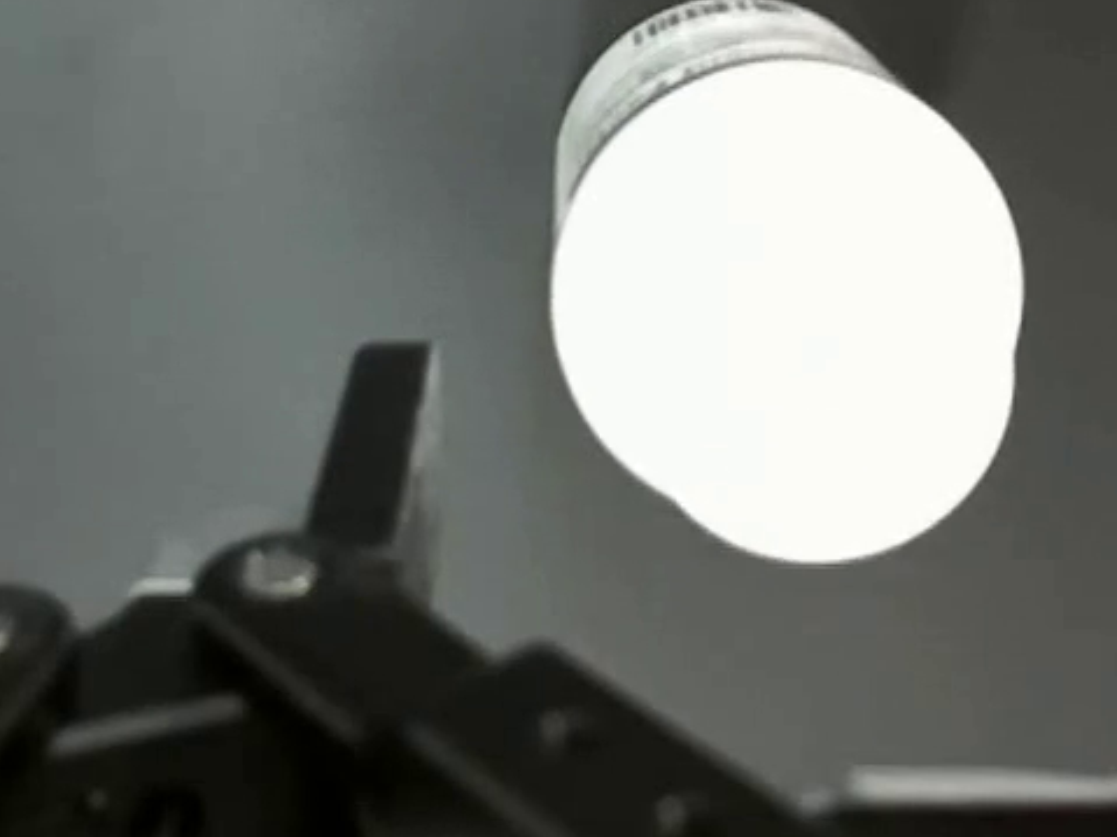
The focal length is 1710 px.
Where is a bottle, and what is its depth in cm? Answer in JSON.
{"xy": [789, 299], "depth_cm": 18.6}
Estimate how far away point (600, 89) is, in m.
0.239
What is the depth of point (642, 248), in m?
0.185
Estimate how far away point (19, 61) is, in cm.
26.3
